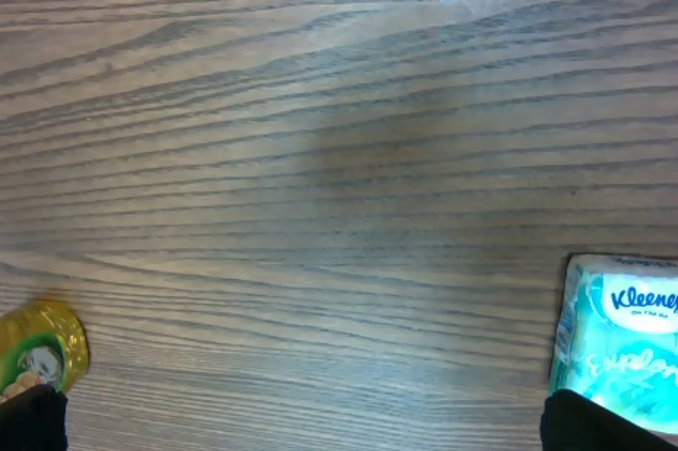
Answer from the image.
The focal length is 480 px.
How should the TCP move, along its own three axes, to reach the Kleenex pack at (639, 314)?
5.1 inches to the right, 1.3 inches down and 3.4 inches forward
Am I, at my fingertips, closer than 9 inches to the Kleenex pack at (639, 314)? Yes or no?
yes
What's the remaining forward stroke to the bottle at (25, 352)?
5.1 inches
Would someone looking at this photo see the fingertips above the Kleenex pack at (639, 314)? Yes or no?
no
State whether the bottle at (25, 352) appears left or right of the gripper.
left
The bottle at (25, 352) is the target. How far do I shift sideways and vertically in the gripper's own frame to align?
6.1 inches to the left and 3.5 inches down
